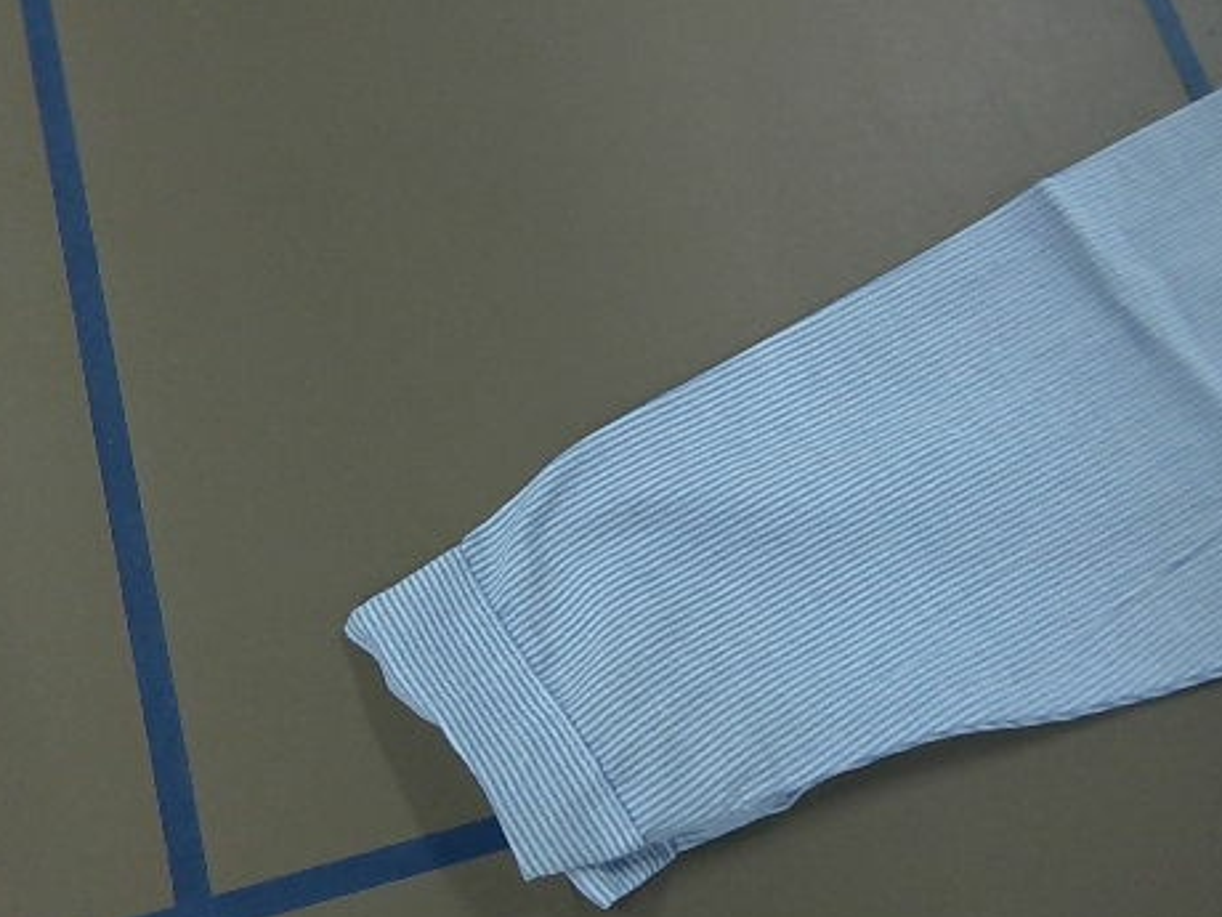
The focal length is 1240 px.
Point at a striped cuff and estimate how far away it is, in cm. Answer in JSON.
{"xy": [452, 665], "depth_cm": 36.6}
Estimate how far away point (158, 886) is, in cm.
35.0
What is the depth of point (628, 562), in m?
0.383
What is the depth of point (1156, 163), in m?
0.447
